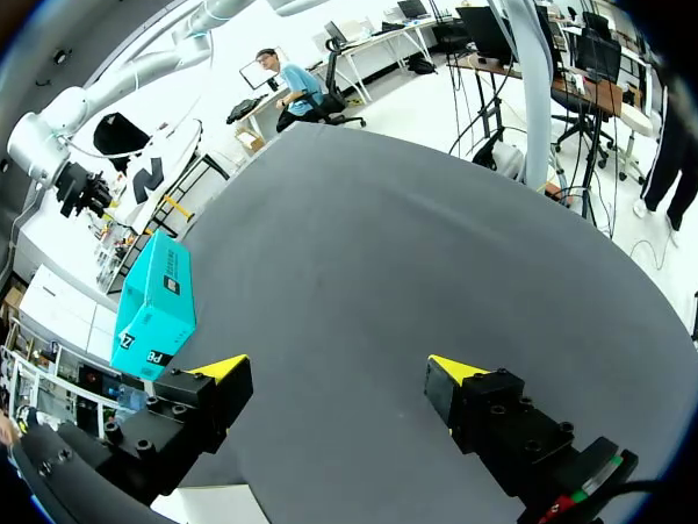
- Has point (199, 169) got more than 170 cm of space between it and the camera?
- yes
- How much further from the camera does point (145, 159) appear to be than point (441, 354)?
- 7.7 cm
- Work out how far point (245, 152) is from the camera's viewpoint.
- 284.0 cm
